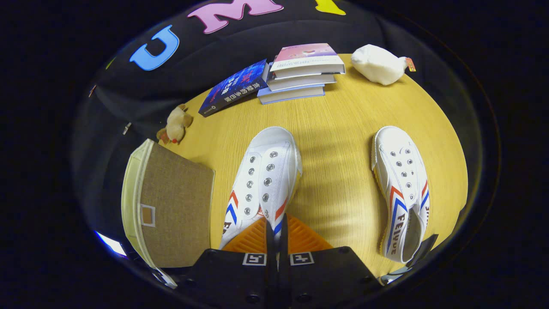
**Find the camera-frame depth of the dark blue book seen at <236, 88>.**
12.8 in.

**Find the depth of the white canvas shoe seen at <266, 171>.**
6.1 in.

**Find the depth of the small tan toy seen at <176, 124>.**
16.7 in.

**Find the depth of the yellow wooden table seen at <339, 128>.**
9.8 in.

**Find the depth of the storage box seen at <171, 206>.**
6.5 in.

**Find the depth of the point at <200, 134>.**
15.8 in.

